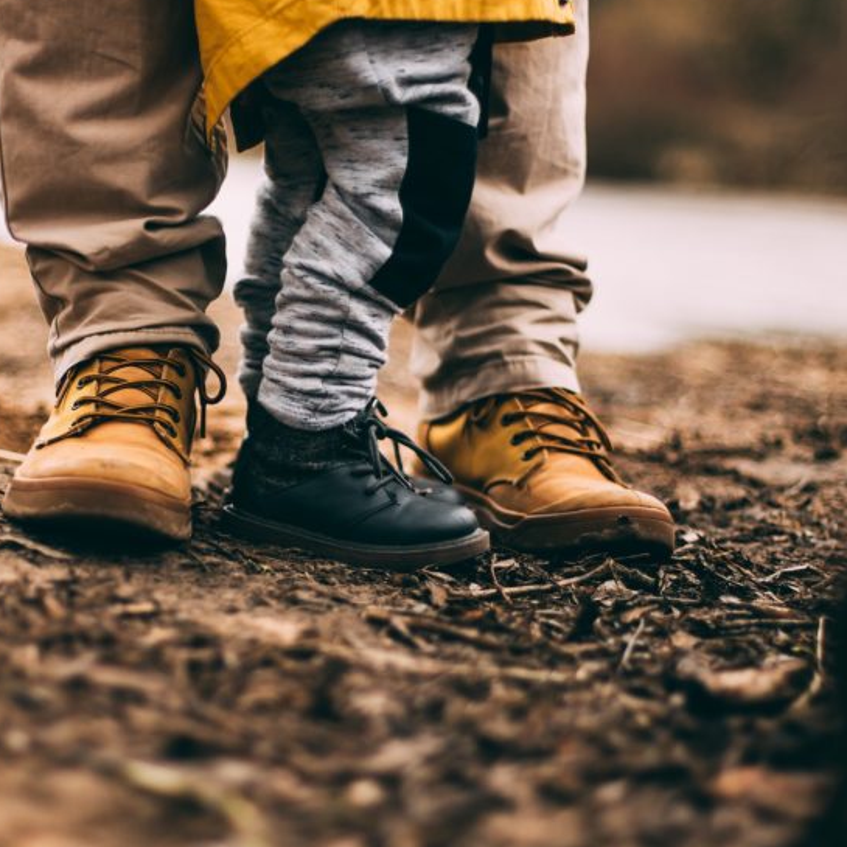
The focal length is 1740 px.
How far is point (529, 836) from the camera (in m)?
0.70
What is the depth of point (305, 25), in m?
0.91
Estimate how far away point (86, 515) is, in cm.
93.7
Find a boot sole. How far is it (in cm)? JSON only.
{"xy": [355, 550], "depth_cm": 100.0}
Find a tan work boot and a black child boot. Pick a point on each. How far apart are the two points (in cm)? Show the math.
Tan work boot: pixel (544, 476), depth ≈ 108.3 cm
Black child boot: pixel (345, 496), depth ≈ 100.4 cm
Gap in the image plane ≈ 12.5 cm
Depth gap = 108.3 - 100.4 = 7.9 cm
Total distance = √(gap in the image plane² + depth gap²) = √(12.5² + 7.9²) = 14.8 cm
